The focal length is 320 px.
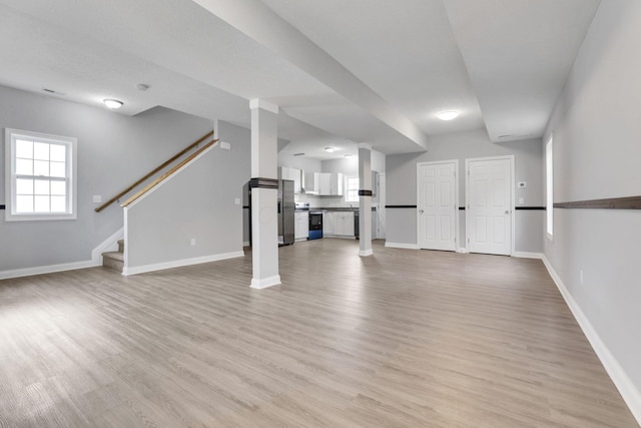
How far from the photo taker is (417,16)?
9.14 ft

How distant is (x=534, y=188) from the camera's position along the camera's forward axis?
622 cm

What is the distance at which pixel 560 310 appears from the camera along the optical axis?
3062mm

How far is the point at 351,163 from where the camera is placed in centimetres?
1046

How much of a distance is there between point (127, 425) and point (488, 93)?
4.33 metres

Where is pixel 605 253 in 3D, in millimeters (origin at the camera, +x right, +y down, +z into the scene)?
(1839, 252, 2057)

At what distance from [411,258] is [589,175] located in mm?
3969

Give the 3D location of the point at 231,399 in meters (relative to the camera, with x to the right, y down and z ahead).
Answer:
(-0.47, 0.98, 1.69)

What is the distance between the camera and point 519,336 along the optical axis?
8.07 ft

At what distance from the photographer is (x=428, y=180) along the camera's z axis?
24.1 feet

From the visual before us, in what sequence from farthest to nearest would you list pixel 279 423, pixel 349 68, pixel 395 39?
pixel 349 68 → pixel 395 39 → pixel 279 423

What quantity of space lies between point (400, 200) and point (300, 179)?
10.6 ft

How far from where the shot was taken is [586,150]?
250 centimetres

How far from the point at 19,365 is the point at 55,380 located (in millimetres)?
429

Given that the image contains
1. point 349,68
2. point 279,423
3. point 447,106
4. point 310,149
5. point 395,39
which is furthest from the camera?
point 310,149

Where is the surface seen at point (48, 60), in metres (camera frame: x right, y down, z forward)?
(-2.93, -1.65, 3.44)

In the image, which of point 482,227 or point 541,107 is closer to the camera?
point 541,107

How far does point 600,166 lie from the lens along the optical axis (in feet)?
7.01

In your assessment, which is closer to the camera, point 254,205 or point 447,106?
point 254,205

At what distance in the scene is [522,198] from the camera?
633cm

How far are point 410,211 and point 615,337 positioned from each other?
19.0 feet

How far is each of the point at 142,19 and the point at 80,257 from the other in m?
4.65

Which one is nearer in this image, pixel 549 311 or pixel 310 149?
pixel 549 311
